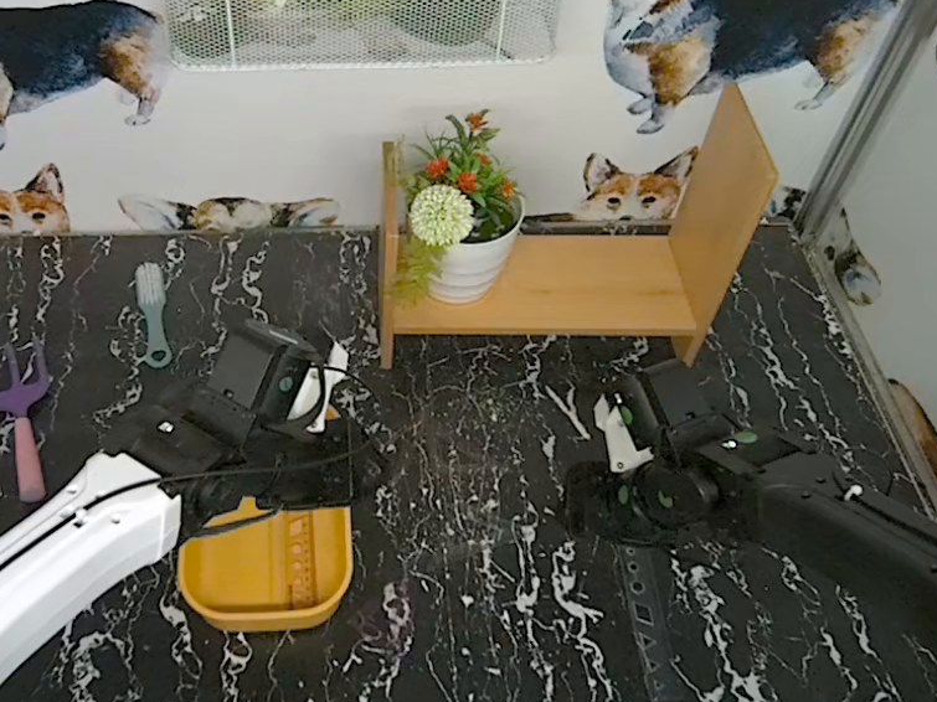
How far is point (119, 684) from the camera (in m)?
0.870
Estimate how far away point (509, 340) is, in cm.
111.7
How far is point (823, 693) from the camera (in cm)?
86.1
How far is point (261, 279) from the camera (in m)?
1.197
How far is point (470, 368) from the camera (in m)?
1.101
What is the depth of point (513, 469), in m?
1.012
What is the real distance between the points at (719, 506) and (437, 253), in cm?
40.6
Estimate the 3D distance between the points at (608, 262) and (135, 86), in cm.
60.2
